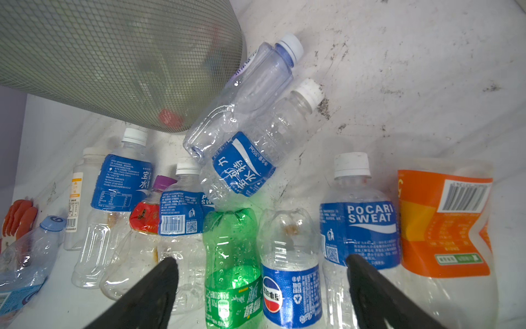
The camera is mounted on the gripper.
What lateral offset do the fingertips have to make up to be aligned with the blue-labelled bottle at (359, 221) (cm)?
Right: 8.0 centimeters.
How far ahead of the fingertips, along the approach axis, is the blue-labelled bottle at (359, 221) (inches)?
1.9 inches.
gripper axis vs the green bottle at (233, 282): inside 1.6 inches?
No.
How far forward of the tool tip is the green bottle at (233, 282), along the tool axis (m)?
0.048 meters.
